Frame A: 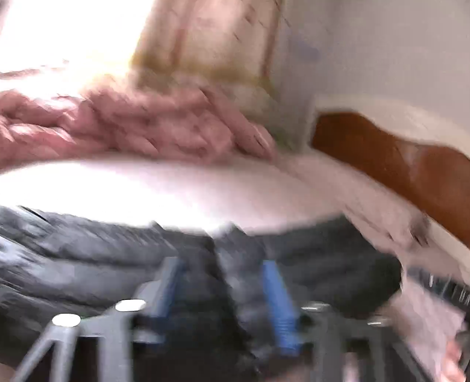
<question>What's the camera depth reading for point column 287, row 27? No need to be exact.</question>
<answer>1159 millimetres</answer>
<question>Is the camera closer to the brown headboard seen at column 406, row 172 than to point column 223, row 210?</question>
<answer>no</answer>
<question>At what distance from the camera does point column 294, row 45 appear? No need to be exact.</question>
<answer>1295 millimetres</answer>
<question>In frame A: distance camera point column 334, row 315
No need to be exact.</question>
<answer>65 millimetres</answer>
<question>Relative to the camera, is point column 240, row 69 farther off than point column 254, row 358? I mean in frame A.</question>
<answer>yes</answer>
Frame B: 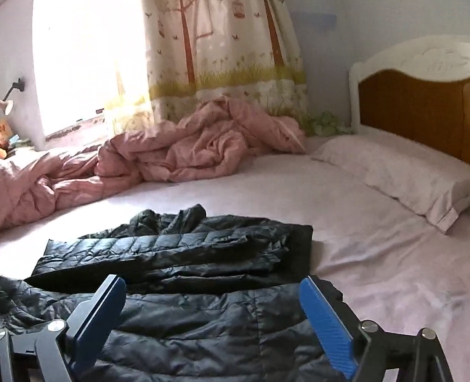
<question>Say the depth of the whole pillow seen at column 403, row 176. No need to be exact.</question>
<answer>494 millimetres</answer>
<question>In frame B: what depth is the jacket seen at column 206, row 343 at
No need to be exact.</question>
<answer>186 millimetres</answer>
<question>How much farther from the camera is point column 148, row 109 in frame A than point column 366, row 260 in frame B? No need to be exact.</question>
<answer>373 millimetres</answer>
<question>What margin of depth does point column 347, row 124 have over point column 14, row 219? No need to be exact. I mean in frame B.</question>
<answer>778 millimetres</answer>
